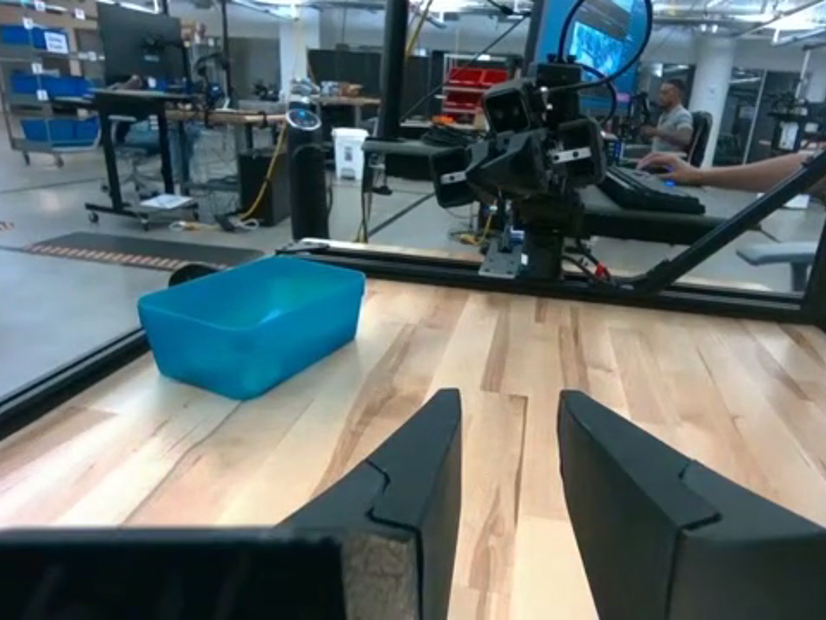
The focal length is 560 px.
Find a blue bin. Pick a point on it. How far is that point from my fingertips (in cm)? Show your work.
Where the fingertips would meet: at (512, 412), depth ≈ 11.0 cm
Blue bin: at (236, 355), depth ≈ 44.2 cm
Forward = object depth − fingertip depth = 44.2 − 11.0 = 33.2 cm
Right of the fingertips ≈ -18.8 cm
Down from the fingertips ≈ 1.3 cm
Distance = √(forward² + right² + down²) = √(33.2² + (-18.8)² + 1.3²) = 38.2 cm
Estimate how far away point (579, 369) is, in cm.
54.7
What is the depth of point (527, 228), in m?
0.732
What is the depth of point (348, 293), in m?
0.550
